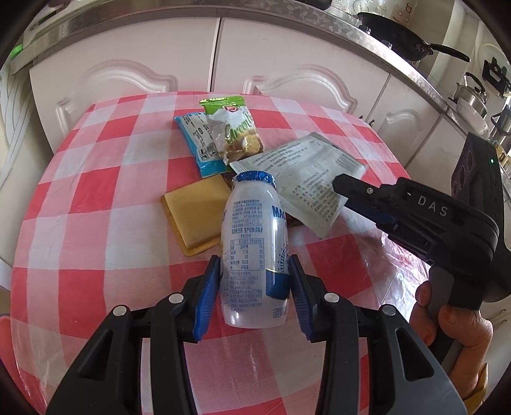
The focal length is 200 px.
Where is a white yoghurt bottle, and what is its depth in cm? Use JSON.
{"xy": [252, 242], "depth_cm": 10.1}
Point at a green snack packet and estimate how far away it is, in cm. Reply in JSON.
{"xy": [233, 127], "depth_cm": 16.6}
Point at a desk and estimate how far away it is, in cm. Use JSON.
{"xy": [95, 192], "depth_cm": 14.6}
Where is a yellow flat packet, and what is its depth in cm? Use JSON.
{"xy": [195, 217], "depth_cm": 14.6}
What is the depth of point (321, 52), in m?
0.273
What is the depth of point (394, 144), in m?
0.549
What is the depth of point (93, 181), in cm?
15.1
